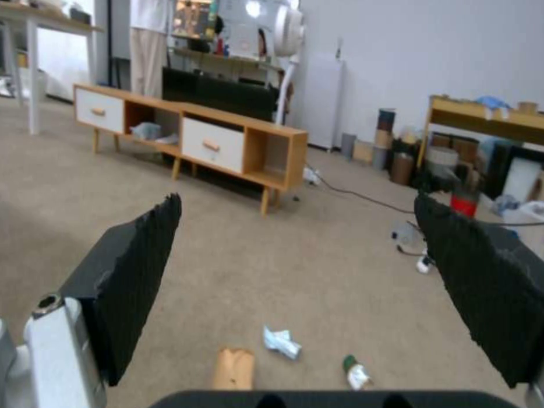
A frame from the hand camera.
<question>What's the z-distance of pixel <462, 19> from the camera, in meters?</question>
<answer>3.72 metres.</answer>
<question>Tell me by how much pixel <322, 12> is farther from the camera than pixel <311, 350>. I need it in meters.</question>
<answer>3.50 metres.</answer>
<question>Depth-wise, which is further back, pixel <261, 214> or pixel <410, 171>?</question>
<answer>Pixel <410, 171>.</answer>
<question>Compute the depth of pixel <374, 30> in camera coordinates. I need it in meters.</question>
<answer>4.14 metres.</answer>
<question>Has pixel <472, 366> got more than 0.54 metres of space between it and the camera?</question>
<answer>Yes.</answer>
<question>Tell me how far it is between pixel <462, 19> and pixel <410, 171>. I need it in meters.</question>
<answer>1.88 metres.</answer>
